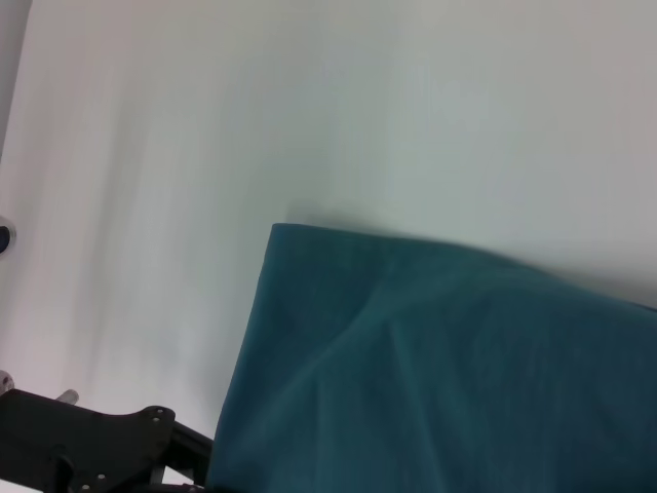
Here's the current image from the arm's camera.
**Which is further into the scene, the spot at pixel (403, 185) or the spot at pixel (126, 298)?**
It would be the spot at pixel (126, 298).

**How far is the spot at pixel (320, 235) located from the spot at pixel (228, 102), in mm?**
My estimate is 159 mm.

**What depth does the camera see the spot at pixel (132, 253) at, in mm?**
513 mm, roughly.

**how far away is the spot at pixel (126, 298) from the spot at pixel (305, 147)
Report lengths in mm.**
Close to 218 mm.

